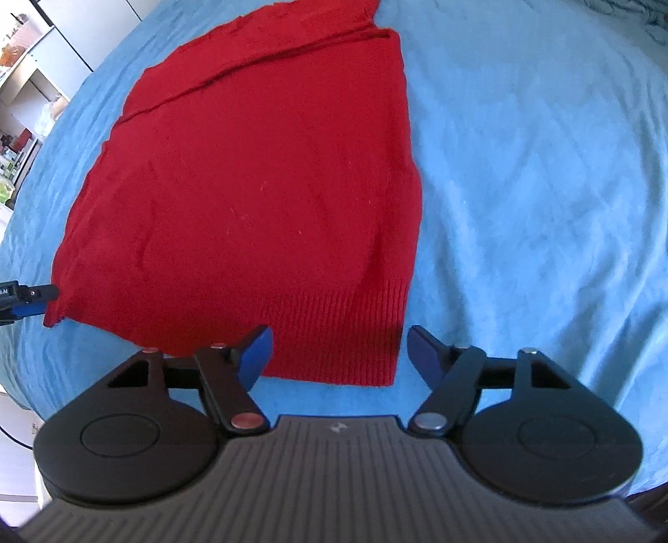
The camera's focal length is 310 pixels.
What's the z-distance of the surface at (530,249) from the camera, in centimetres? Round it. 14 centimetres
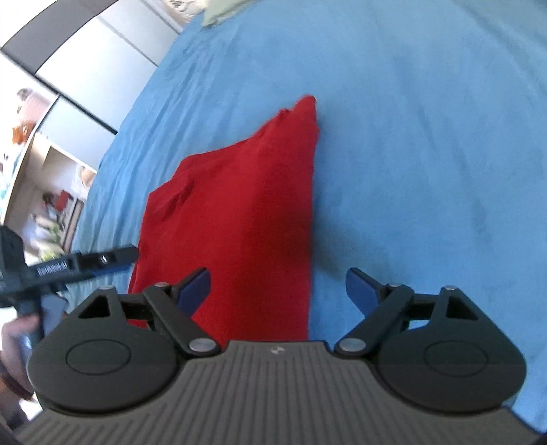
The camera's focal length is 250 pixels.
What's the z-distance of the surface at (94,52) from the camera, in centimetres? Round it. 69 centimetres
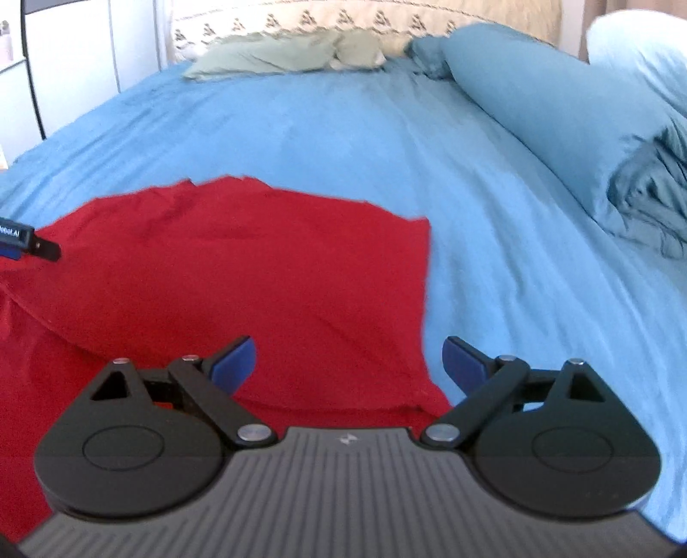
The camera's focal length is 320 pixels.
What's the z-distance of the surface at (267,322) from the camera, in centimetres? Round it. 18 centimetres
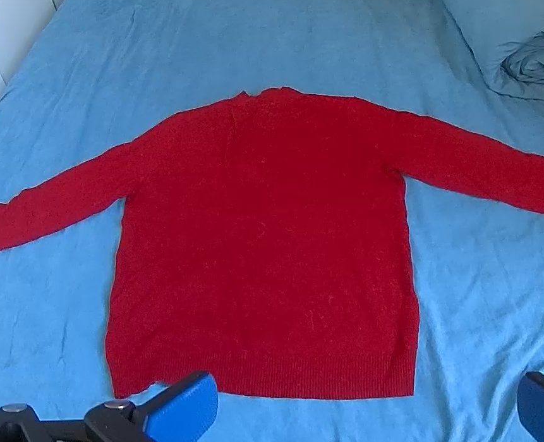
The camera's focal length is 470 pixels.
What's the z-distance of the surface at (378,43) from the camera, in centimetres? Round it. 98 centimetres
